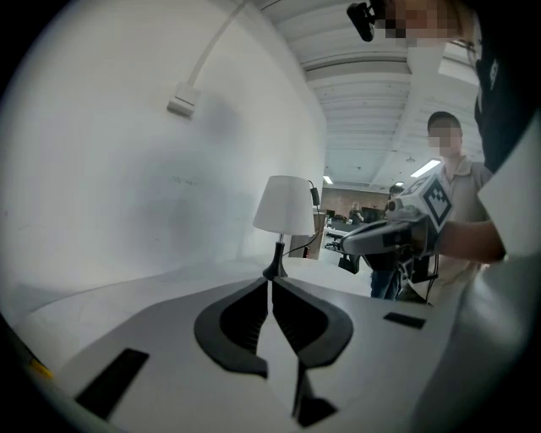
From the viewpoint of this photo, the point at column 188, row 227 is 16.2 inches away.
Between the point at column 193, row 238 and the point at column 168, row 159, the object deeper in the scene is the point at column 193, row 238.
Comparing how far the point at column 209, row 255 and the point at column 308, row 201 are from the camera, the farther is the point at column 209, row 255.
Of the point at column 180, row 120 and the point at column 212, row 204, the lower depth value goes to the point at column 180, row 120.
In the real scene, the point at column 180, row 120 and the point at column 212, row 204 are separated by 12.8 inches, point to point.
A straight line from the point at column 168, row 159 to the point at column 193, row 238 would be 11.4 inches long.
